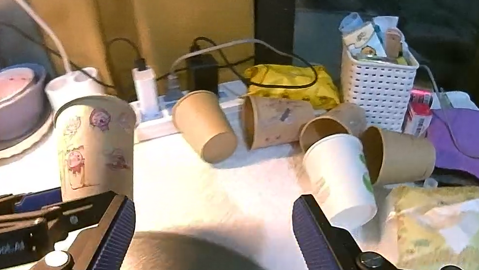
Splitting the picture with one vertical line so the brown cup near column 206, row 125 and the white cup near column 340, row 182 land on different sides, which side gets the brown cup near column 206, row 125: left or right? Left
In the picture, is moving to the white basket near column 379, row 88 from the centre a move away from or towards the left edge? Away from
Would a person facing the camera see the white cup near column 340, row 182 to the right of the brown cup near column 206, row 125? No
